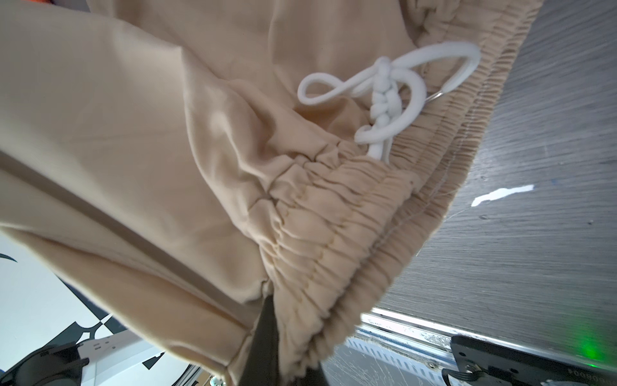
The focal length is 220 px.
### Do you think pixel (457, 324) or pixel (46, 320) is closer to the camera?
Pixel (457, 324) is closer.

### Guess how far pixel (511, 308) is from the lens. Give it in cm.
Close to 18.5 cm.

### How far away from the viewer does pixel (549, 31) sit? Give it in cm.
The camera is 10.3 cm from pixel (549, 31).

